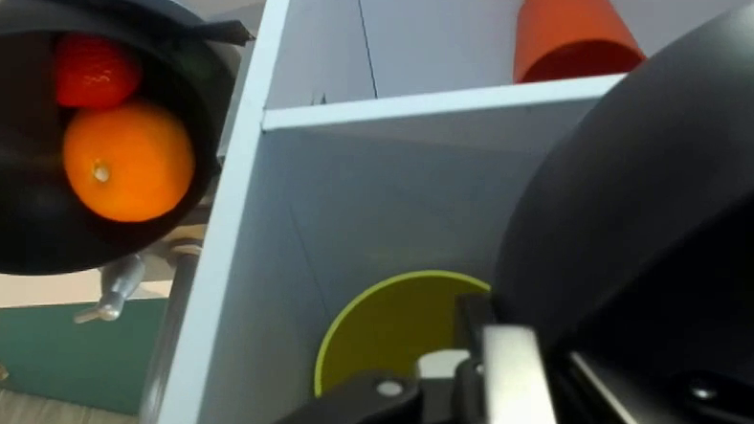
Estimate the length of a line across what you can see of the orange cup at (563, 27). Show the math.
Real size ≈ 6.0 cm
Edges: (516, 32), (623, 21)
Size in the image = √((623 − 516)² + (32 − 21)²) = 108 px
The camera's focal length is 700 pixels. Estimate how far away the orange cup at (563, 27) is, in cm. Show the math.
Distance = focal length × real size / size in the image = 700 × 6.0 / 108 = 38.9 cm
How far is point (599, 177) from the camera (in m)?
0.127
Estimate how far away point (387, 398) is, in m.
0.113
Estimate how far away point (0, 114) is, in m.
0.394
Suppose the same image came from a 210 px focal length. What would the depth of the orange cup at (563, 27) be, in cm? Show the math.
Distance = focal length × real size / size in the image = 210 × 6.0 / 108 = 11.7 cm
